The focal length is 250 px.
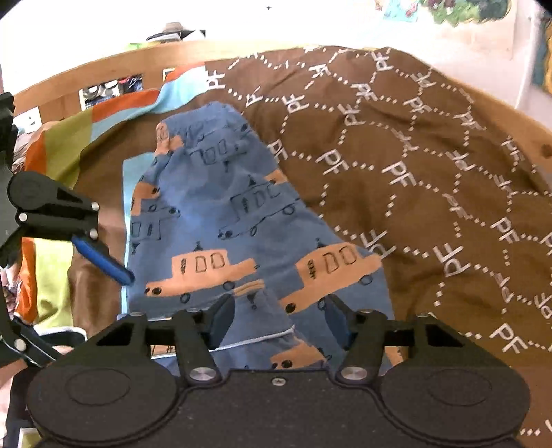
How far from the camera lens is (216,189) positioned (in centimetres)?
24.9

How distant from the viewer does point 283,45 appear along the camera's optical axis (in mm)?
415

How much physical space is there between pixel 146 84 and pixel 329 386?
1.790 ft

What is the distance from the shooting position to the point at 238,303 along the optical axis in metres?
0.195

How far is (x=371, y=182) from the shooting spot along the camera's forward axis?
0.237m

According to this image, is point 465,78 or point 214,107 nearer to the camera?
point 214,107

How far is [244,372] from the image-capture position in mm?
56

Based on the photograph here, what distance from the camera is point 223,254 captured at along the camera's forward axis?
23.3cm

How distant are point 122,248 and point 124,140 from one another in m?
0.148

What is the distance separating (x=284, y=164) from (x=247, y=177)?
0.164ft

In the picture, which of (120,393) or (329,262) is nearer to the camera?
(120,393)

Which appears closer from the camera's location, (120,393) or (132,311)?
(120,393)

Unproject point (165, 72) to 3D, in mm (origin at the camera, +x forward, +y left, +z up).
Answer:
(391, 220, 320)

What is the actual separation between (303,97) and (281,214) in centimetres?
16.4

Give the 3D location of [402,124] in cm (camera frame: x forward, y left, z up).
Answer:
(27.4, -15.4, 14.0)

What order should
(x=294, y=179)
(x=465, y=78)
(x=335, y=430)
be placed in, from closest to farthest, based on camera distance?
(x=335, y=430), (x=294, y=179), (x=465, y=78)

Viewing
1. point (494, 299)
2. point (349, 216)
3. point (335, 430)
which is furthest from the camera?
point (349, 216)

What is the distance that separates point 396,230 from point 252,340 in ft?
0.498

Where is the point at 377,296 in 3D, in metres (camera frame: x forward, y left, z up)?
(0.178, -0.073, -0.043)

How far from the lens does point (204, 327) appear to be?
9.3 cm

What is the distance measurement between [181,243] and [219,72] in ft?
0.785

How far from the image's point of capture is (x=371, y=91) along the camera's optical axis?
29.4cm

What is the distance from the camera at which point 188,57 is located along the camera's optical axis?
1.275 ft
